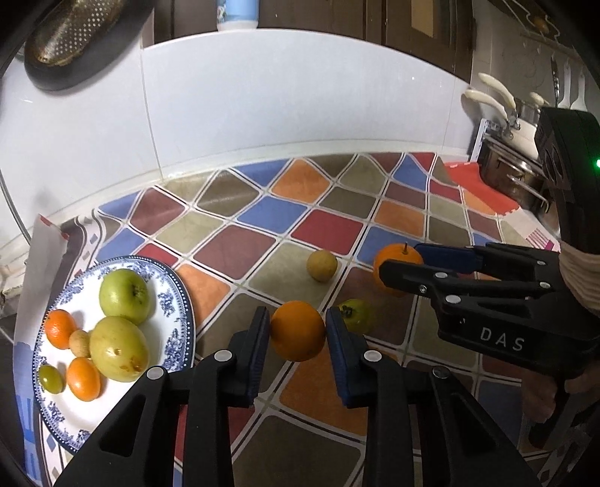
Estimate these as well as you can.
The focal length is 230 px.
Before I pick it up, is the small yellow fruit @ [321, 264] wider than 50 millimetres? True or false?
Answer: false
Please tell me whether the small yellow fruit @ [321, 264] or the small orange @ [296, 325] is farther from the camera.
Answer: the small yellow fruit
